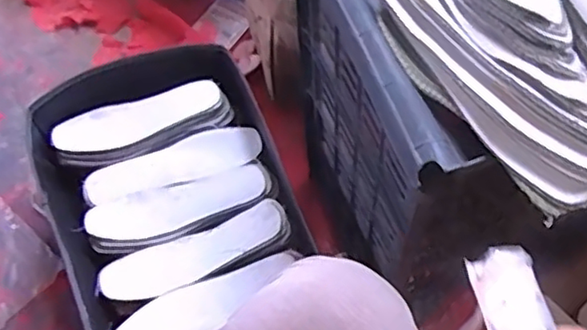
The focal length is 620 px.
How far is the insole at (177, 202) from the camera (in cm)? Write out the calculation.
Opposite edges: (86, 232), (270, 185)
Real span ≈ 24.4 cm
Span in pixels = sqrt((270 - 86)^2 + (232 - 185)^2) = 190 px
Distance from the camera = focal length * real span / span in pixels = 620 * 24.4 / 190 = 79.6 cm
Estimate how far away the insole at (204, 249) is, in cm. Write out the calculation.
Opposite edges: (101, 293), (287, 217)
Real span ≈ 24.3 cm
Span in pixels = sqrt((287 - 101)^2 + (293 - 217)^2) = 201 px
Distance from the camera = focal length * real span / span in pixels = 620 * 24.3 / 201 = 75.0 cm
